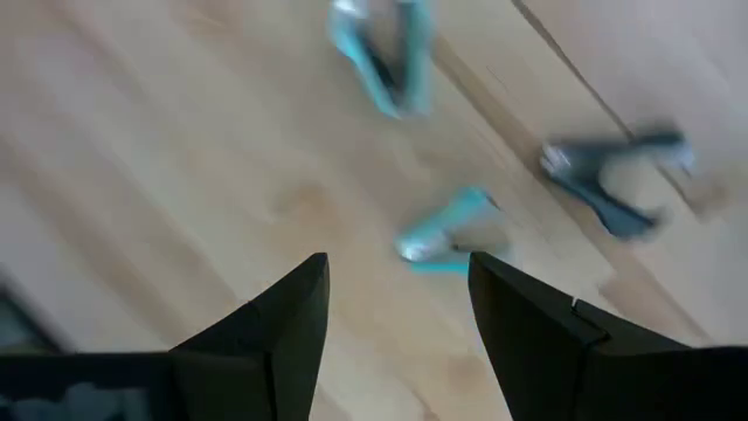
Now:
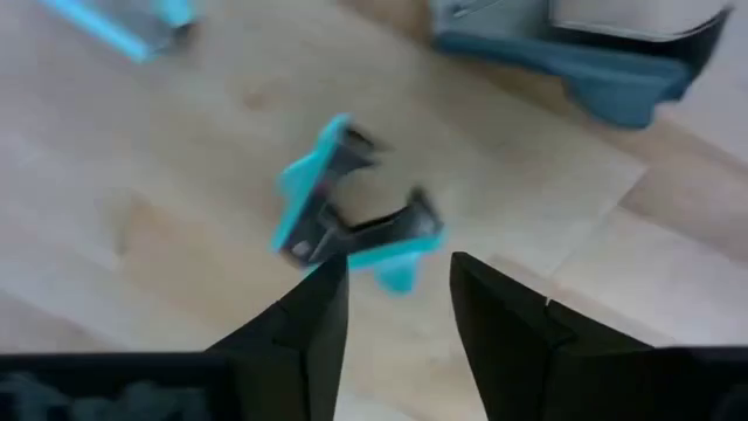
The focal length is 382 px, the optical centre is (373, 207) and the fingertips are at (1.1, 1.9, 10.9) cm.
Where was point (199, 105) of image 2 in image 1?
[393, 149]
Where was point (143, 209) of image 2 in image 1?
[315, 192]
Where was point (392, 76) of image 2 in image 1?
[513, 177]
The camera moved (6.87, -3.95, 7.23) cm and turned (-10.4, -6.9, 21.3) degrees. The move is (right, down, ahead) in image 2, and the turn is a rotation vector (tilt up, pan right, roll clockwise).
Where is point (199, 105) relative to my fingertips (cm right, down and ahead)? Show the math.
Match in image 1: (393, 149)
Lens distortion: small
Corrected for the turn = (393, 149) rotated by (10.4, 6.9, -21.3) degrees = (404, 63)
Disparity in x = 404 - 199 = 205 px
Pixels from centre = 404 - 373 = 31 px
Depth = (focal length × move right - pixels from centre × move ahead) / disparity = (382 × 6.87 - 31 × 7.23) / 205 = (2624.34 - 224.13) / 205 = 2400.21 / 205 = 11.7 cm
Right of the camera = (x - centre x) × depth / focal length = (199 - 373) × 11.7 / 382 = -5.3 cm
Down from the camera = (y - centre y) × depth / focal length = (105 - 207) × 11.7 / 382 = -3.1 cm
From the fingertips = (right, down, depth) - fingertips = (-5.3, -3.1, 11.7) - (1.1, 1.9, 10.9) = (-6.4, -5.0, 0.8) cm
Would closing now pinch that exact spot? no
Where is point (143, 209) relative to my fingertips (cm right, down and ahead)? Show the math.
Match in image 1: (315, 192)
Lens distortion: small
Corrected for the turn = (315, 192) rotated by (10.4, 6.9, -21.3) degrees = (346, 137)
Disparity in x = 346 - 143 = 203 px
Pixels from centre = 346 - 373 = -27 px
Depth = (focal length × move right - pixels from centre × move ahead) / disparity = (382 × 6.87 - (-27) × 7.23) / 203 = (2624.34 - (-195.21)) / 203 = 2819.55 / 203 = 13.9 cm
Right of the camera = (x - centre x) × depth / focal length = (143 - 373) × 13.9 / 382 = -8.4 cm
Down from the camera = (y - centre y) × depth / focal length = (209 - 207) × 13.9 / 382 = 0.1 cm
From the fingertips = (right, down, depth) - fingertips = (-8.4, 0.1, 13.9) - (1.1, 1.9, 10.9) = (-9.5, -1.8, 3.0) cm
Would closing now pinch that exact spot? no
